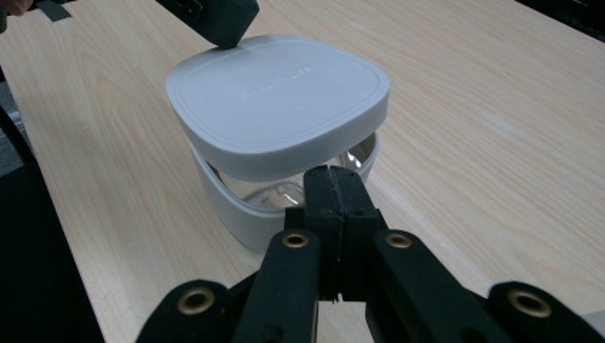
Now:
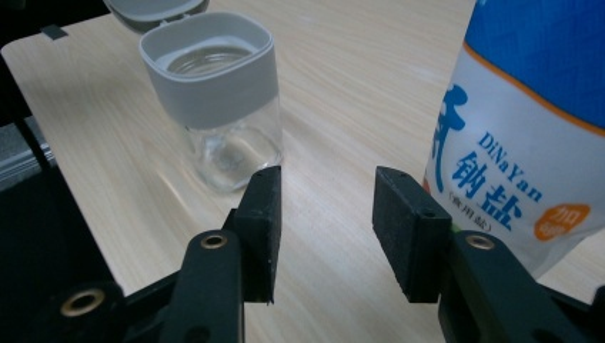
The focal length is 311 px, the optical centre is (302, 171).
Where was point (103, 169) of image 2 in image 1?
[115, 230]
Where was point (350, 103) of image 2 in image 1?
[416, 160]
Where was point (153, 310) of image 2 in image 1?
on the gripper
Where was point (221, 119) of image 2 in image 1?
hidden
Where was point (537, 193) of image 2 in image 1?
out of view
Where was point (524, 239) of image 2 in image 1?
out of view
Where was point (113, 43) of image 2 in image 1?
[126, 35]
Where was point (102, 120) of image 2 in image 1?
[113, 153]
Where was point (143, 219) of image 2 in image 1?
hidden
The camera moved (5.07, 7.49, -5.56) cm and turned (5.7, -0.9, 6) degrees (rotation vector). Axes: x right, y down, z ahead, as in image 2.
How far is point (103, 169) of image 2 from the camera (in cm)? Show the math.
Match in image 1: (115, 230)
Lens distortion: small
With the camera's turn undone = (115, 230) rotated by (-5.7, 0.9, -6) degrees = (126, 282)
Disparity in y = 282 - 169 = 113 px
Pixels from centre = 282 - 171 = 111 px
Depth = (focal length * move down - pixels from centre * move ahead) / disparity = (311 * 7.49 - 111 * (-5.56)) / 113 = (2329.39 - (-617.16)) / 113 = 2946.55 / 113 = 26.1 cm
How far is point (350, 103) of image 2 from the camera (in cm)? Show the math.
Match in image 1: (416, 160)
Lens distortion: small
With the camera's turn undone = (416, 160) rotated by (-5.7, 0.9, -6) degrees = (421, 179)
Disparity in y = 179 - 103 = 76 px
Pixels from centre = 179 - 171 = 8 px
Depth = (focal length * move down - pixels from centre * move ahead) / disparity = (311 * 7.49 - 8 * (-5.56)) / 76 = (2329.39 - (-44.48)) / 76 = 2373.87 / 76 = 31.2 cm
